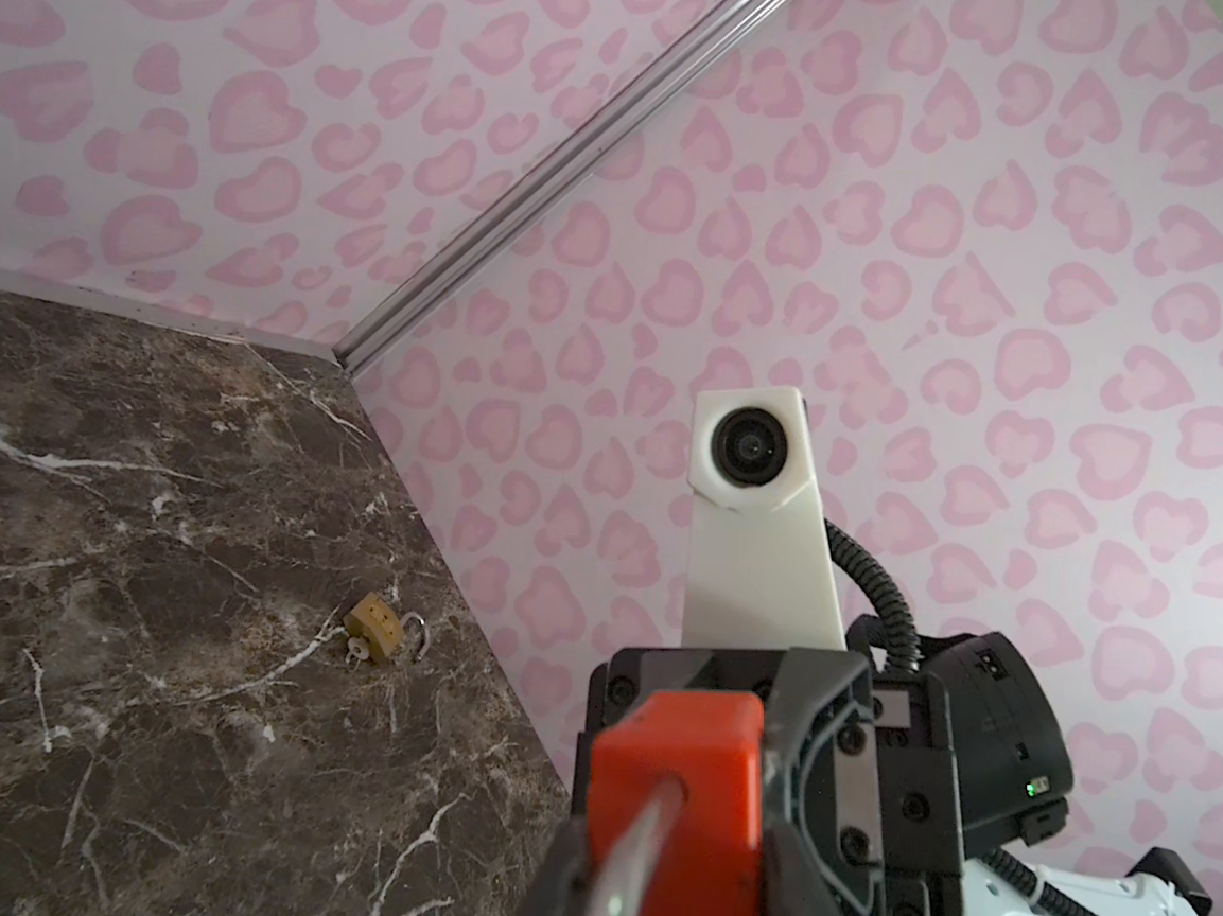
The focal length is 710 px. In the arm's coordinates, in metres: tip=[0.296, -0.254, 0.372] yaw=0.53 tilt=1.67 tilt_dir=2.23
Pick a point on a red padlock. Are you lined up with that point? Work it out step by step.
Red padlock: pixel (678, 842)
Going straight down, the gripper lands: below the image
Gap right in the image: about -0.008 m
Gap up in the image: about -0.007 m, ignoring height (the point only appears above the landing spot because of the viewpoint)
Image right, in the arm's axes = (cos(yaw), sin(yaw)) = (cos(0.53), sin(0.53)) = (0.863, 0.506)
Image up, in the arm's axes = (-sin(yaw), cos(yaw)) = (-0.506, 0.863)
Move = gap right * image right + gap up * image up = -0.008 * (0.863, 0.506) + (-0.007) * (-0.506, 0.863) = (-0.003, -0.010) m
Goal = tip + move = (0.296, -0.254) + (-0.003, -0.010) = (0.293, -0.264) m
Length of the move = sqrt((-0.003)^2 + (-0.010)^2) = 0.010 m
Lined up (within 0.02 m)? 0.010 < 0.02, so yes
